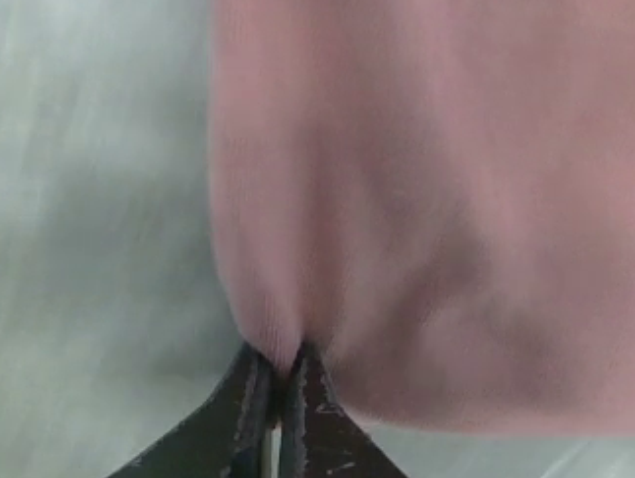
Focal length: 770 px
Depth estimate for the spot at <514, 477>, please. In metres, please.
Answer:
Looks like 0.190 metres.
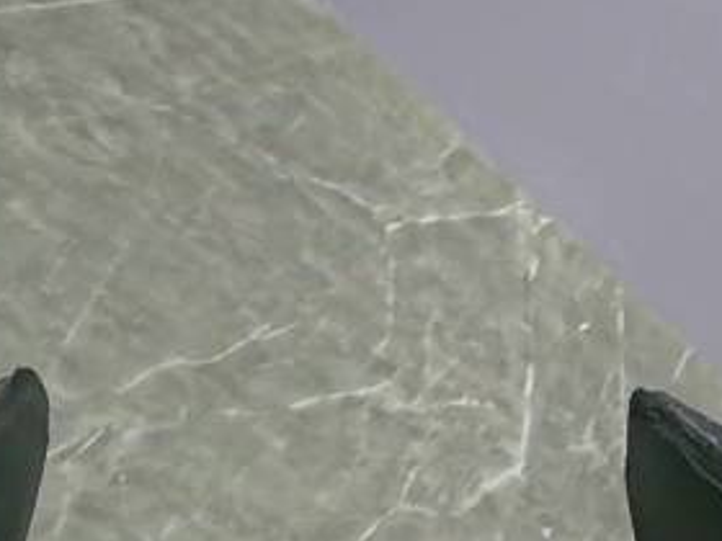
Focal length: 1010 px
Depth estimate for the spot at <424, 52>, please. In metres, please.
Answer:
Looks like 0.780 metres.
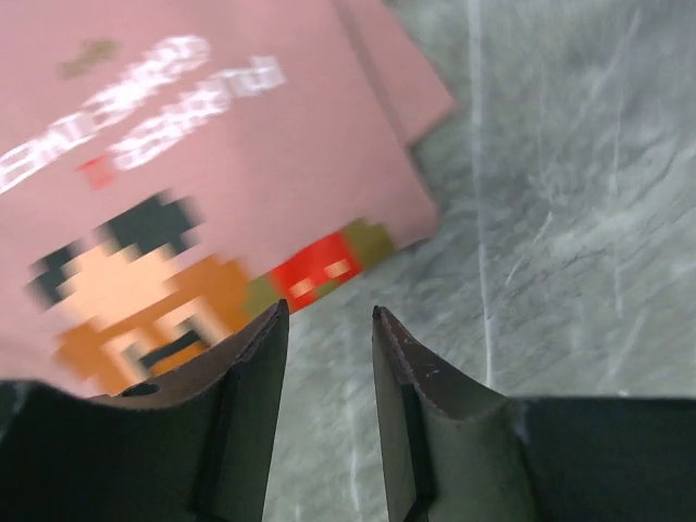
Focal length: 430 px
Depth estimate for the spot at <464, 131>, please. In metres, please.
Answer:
Looks like 0.218 metres.
